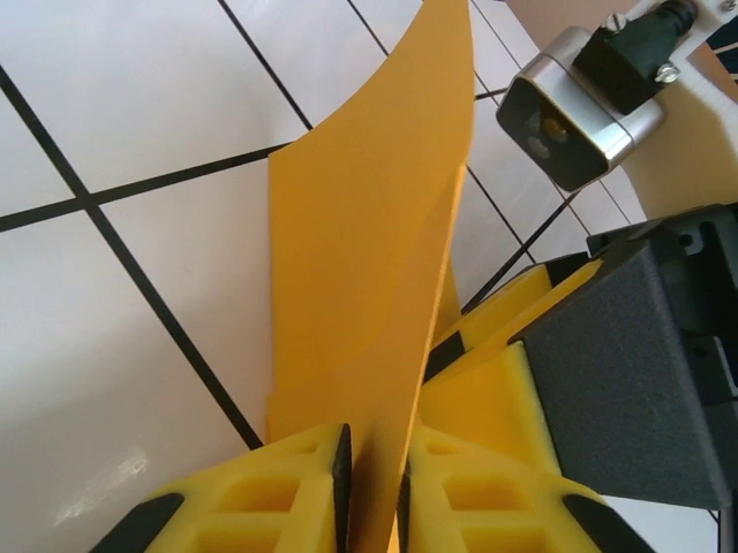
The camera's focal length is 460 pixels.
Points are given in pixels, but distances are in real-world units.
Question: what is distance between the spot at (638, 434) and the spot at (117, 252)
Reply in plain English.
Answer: Going straight from the spot at (638, 434) to the spot at (117, 252) covers 13.8 centimetres.

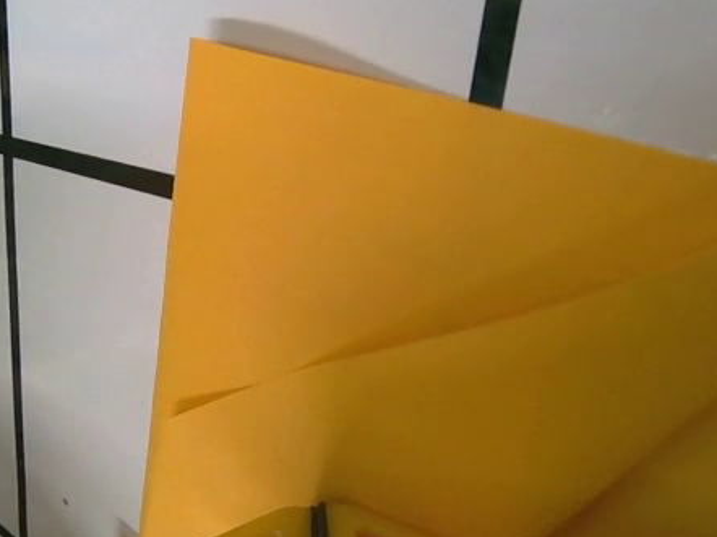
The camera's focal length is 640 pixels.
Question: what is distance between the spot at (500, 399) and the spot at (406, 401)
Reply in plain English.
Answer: Going straight from the spot at (500, 399) to the spot at (406, 401) covers 1.2 centimetres.

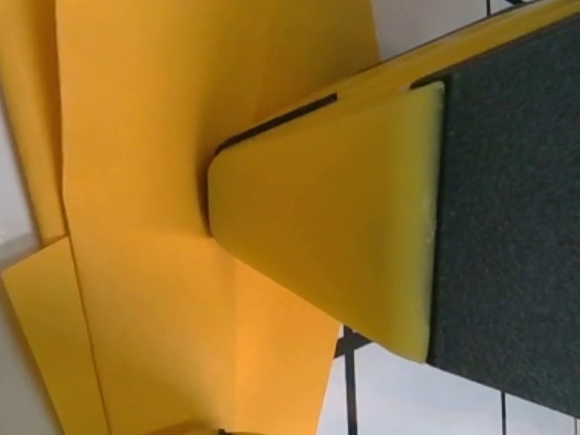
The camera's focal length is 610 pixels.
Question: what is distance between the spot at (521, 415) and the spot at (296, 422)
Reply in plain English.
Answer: Going straight from the spot at (521, 415) to the spot at (296, 422) covers 15.0 centimetres.

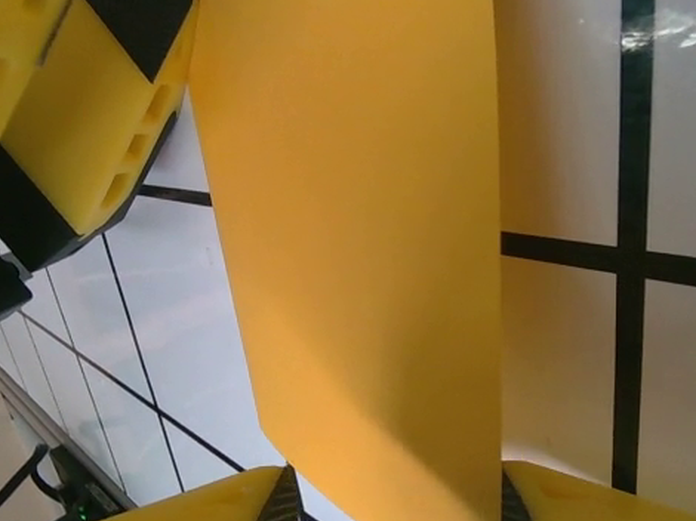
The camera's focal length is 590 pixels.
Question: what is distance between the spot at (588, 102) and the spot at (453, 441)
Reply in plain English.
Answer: Going straight from the spot at (588, 102) to the spot at (453, 441) covers 6.2 centimetres.

